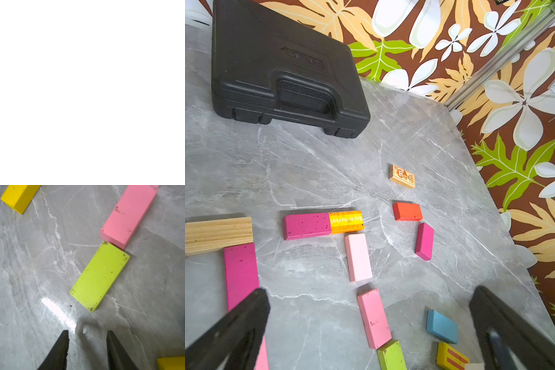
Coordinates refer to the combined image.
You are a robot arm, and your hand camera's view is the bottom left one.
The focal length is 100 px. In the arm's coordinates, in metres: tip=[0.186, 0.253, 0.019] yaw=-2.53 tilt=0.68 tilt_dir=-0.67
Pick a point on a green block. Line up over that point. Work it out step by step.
Green block: pixel (100, 276)
Where the gripper would land: (91, 331)
Gap right in the image ≈ 0.012 m
Gap up in the image ≈ 0.052 m
Image right, in the arm's axes = (cos(yaw), sin(yaw)) = (cos(-2.53), sin(-2.53)) = (-0.819, -0.574)
Image up, in the arm's axes = (-sin(yaw), cos(yaw)) = (0.574, -0.819)
Move = gap right · image right + gap up · image up = 0.012 · (-0.819, -0.574) + 0.052 · (0.574, -0.819) = (0.020, -0.049) m
New position = tip + move = (0.186, 0.253) + (0.020, -0.049) = (0.206, 0.204) m
Distance to move = √(0.020² + (-0.049)²) = 0.053 m
Lined up already (within 0.02 m)? 0.053 ≥ 0.02, so no
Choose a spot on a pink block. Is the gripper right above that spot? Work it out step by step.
Pink block: pixel (129, 216)
Where the gripper would land: (91, 331)
Gap right in the image ≈ 0.041 m
Gap up in the image ≈ 0.106 m
Image right, in the arm's axes = (cos(yaw), sin(yaw)) = (cos(-2.53), sin(-2.53)) = (-0.819, -0.574)
Image up, in the arm's axes = (-sin(yaw), cos(yaw)) = (0.574, -0.819)
Move = gap right · image right + gap up · image up = 0.041 · (-0.819, -0.574) + 0.106 · (0.574, -0.819) = (0.027, -0.110) m
New position = tip + move = (0.186, 0.253) + (0.027, -0.110) = (0.213, 0.143) m
Distance to move = √(0.027² + (-0.110)²) = 0.113 m
Lined up (within 0.02 m)? 0.113 ≥ 0.02, so no
